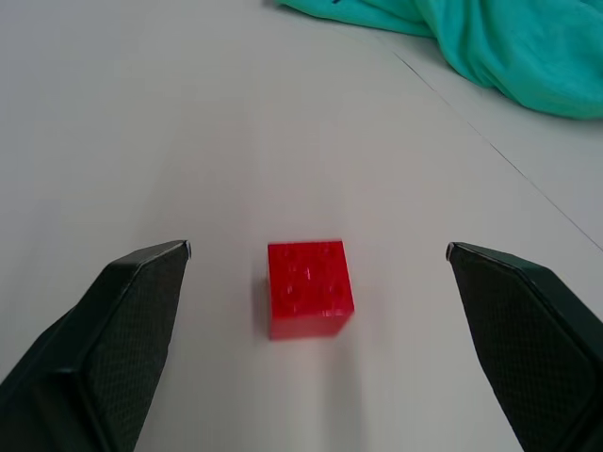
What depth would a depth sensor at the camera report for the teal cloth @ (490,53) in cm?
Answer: 28.0
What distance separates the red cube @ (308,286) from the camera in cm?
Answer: 13.4
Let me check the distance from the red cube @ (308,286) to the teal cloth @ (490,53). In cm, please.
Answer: 25.6
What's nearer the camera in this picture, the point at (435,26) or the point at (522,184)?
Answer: point at (522,184)
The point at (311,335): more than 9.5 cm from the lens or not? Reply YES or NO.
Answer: YES.
